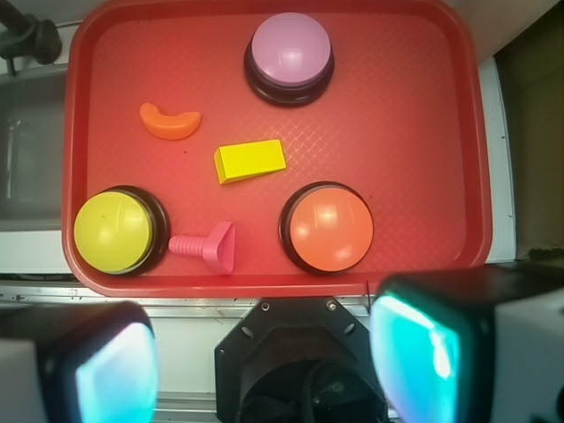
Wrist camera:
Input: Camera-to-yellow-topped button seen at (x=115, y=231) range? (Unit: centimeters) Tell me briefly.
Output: Around 24.9 centimeters.
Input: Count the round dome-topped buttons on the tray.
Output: There are three round dome-topped buttons.
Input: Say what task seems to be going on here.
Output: A gripper seems to be poised over a tray to press buttons or pick up small objects.
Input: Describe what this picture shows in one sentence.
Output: A wrist or gripper camera looks down at a red tray holding three round dome buttons, a yellow block, an orange crescent-shaped piece and a pink screw-like toy, with glowing blue-green gripper fingertips at the bottom.
